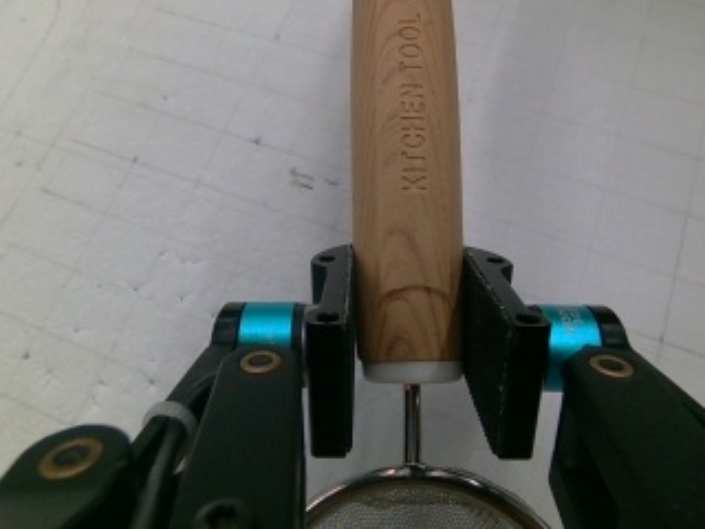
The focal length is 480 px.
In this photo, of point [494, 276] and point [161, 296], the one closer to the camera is point [494, 276].
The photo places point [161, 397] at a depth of 13.4 centimetres.
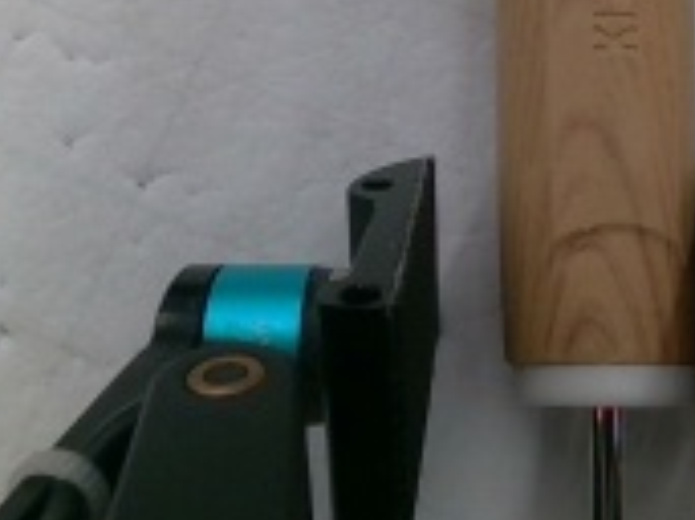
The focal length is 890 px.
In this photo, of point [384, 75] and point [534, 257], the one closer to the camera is point [534, 257].
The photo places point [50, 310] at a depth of 11.7 centimetres.
